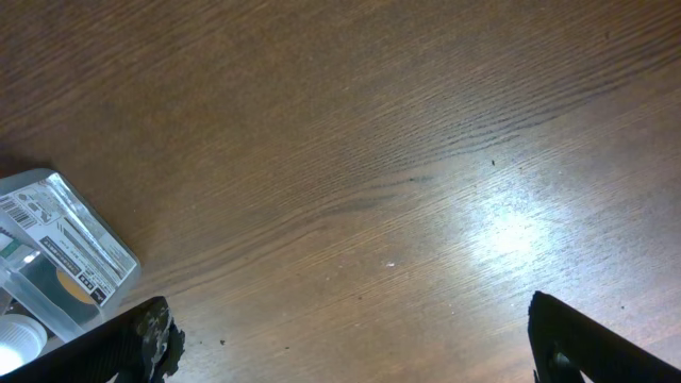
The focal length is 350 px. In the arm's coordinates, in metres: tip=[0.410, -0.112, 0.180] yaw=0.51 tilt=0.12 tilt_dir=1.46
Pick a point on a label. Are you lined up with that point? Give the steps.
Label: pixel (44, 206)
Spot straight below the gripper: (322, 156)
Gap right in the picture ≈ -0.187 m
Gap up in the picture ≈ -0.021 m
Picture right, in the arm's axes = (cos(yaw), sin(yaw)) = (cos(0.51), sin(0.51)) = (0.873, 0.488)
Picture up, in the arm's axes = (-sin(yaw), cos(yaw)) = (-0.488, 0.873)
Move = gap right × picture right + gap up × picture up = -0.187 × (0.873, 0.488) + (-0.021) × (-0.488, 0.873) = (-0.153, -0.110) m
Target = tip + move = (0.410, -0.112) + (-0.153, -0.110) = (0.257, -0.222) m
Length of the move = √((-0.153)² + (-0.110)²) = 0.188 m
Lined up (within 0.02 m)? 0.188 ≥ 0.02, so no
